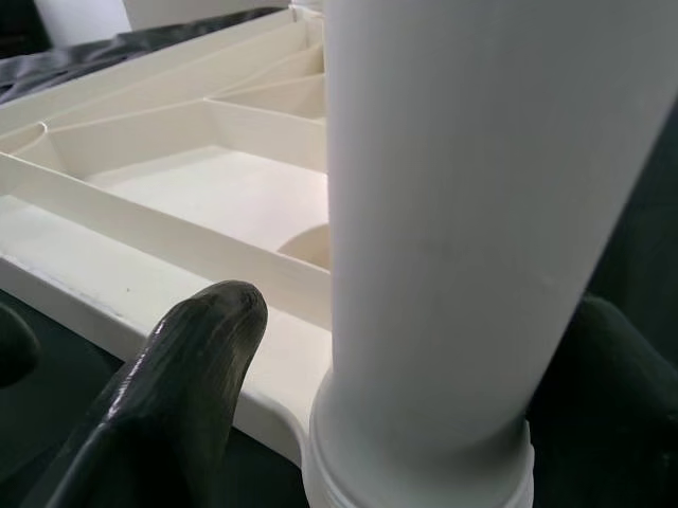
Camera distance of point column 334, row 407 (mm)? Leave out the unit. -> 75
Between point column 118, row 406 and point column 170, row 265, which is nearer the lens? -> point column 118, row 406
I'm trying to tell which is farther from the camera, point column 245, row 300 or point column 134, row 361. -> point column 245, row 300
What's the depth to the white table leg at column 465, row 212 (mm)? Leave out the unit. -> 49
